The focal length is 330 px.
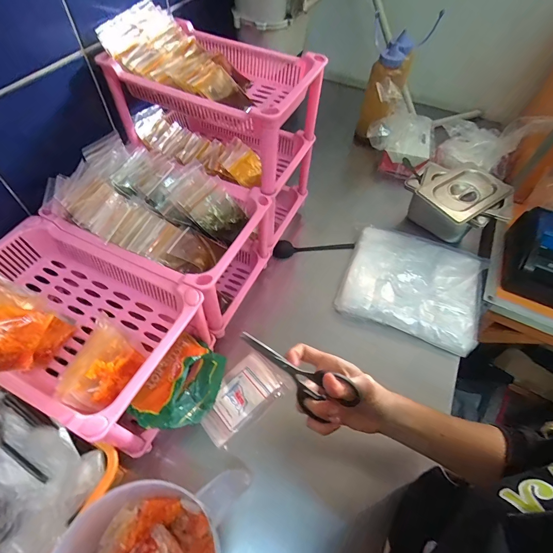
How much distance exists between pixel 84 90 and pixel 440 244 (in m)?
0.727

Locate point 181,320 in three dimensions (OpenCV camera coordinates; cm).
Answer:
(-11.9, 5.5, 41.0)

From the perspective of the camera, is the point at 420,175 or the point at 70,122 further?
the point at 420,175

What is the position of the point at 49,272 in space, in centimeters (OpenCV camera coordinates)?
(-34.8, -0.6, 50.0)

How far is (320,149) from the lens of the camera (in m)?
1.026

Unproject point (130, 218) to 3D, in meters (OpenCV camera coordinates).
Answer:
(-0.223, -0.088, 0.497)

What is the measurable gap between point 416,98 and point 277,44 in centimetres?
58.4

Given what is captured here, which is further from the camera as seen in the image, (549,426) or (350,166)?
(350,166)

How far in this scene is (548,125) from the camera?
73.5 centimetres

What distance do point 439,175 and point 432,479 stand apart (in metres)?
0.585

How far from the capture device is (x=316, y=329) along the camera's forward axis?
2.159ft

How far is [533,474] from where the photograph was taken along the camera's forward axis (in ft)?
0.909

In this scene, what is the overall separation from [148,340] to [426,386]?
495 millimetres

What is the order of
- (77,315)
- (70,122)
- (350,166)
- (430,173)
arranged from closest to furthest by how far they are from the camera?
(77,315)
(70,122)
(430,173)
(350,166)

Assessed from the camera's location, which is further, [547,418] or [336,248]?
[547,418]

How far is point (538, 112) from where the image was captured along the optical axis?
3.758 feet

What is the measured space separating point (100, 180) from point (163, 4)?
35.9 centimetres

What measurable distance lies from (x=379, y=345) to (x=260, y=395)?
0.826ft

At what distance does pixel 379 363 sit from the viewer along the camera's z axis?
2.060ft

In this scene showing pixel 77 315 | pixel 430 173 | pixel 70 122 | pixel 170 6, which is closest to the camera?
pixel 77 315

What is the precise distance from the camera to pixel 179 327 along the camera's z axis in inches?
16.10

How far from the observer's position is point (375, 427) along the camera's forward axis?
14.05 inches

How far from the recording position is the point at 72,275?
1.643 ft
